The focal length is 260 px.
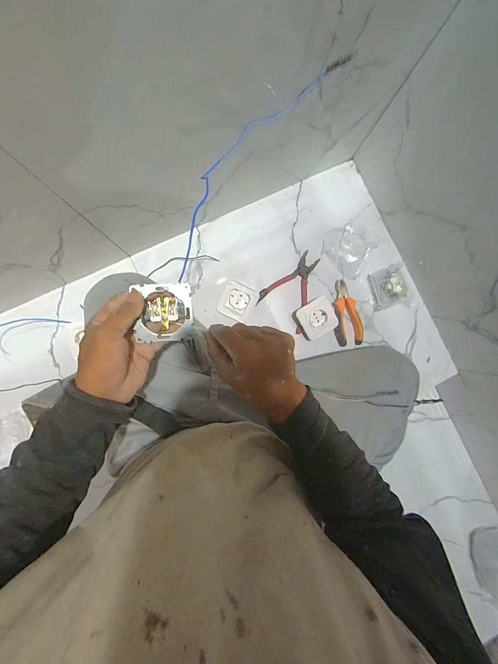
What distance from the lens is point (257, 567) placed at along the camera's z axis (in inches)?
8.21

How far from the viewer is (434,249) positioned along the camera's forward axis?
1.974 feet

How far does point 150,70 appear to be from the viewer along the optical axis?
491 millimetres

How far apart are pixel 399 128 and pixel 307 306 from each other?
0.38 meters

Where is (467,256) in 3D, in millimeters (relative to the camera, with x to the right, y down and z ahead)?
(427, -148, 508)

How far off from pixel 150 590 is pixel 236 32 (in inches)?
30.56

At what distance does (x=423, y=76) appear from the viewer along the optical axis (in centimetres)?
42.9

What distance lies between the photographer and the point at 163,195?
0.63m

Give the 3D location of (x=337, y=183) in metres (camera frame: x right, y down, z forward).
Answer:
(0.217, -0.365, 0.640)

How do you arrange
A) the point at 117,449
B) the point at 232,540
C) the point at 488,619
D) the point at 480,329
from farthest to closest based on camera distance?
the point at 488,619
the point at 480,329
the point at 117,449
the point at 232,540

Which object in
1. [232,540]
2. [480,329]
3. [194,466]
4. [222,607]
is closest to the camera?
[222,607]

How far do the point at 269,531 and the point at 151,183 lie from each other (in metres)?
0.69

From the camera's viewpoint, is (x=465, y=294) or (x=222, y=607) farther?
(x=465, y=294)

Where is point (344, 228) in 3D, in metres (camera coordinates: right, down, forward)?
(0.233, -0.252, 0.635)

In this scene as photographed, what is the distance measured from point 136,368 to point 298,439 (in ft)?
0.73

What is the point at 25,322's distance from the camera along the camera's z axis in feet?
1.86

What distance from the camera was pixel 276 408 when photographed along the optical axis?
30.3 cm

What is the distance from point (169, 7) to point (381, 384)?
2.491 feet

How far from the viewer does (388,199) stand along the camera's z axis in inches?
24.41

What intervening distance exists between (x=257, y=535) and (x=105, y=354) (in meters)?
0.23

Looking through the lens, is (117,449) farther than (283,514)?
Yes

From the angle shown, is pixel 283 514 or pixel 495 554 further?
pixel 495 554

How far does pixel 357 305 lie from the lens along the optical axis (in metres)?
0.64
